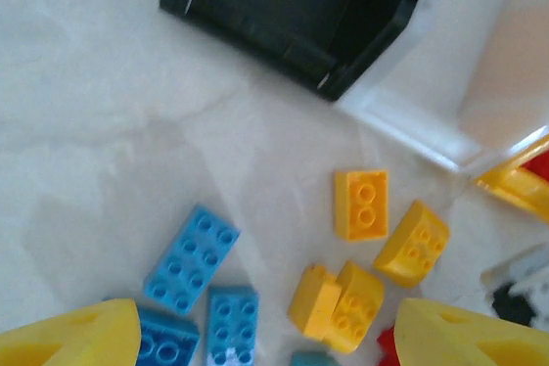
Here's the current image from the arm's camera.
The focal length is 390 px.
Direction check: does moving the blue bricks to the black bin seen at (279, 15) mean going left or right in the image? right
After the gripper moves 9 centimetres in its pointing direction, are the fingertips short of the point level with the yellow-orange bin seen at (533, 197)? Return a boolean. true
Which horizontal direction, as seen in the wrist camera image, should the yellow-orange bin seen at (533, 197) be moved so it's aligned with the gripper? left
Considering only the vertical axis of the image, is the yellow-orange bin seen at (533, 197) down or up from the black bin seen at (279, 15)? down
